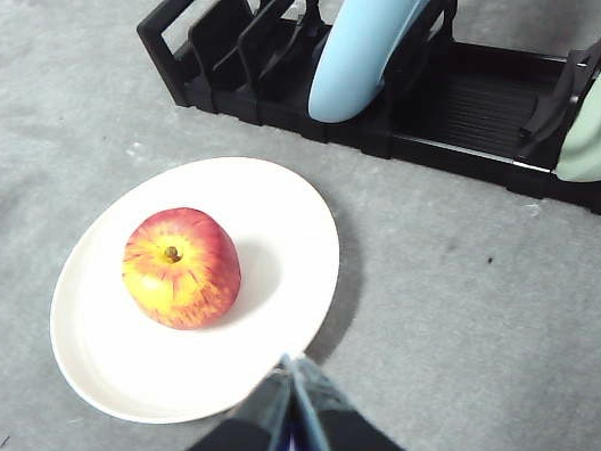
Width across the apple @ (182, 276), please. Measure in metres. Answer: 0.072 m or so.
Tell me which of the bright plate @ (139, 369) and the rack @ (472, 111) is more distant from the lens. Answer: The rack is deeper.
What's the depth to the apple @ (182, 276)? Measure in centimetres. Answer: Somewhere near 28.7 cm.
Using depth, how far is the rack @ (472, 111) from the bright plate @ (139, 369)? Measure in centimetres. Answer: That's roughly 29.7 cm.
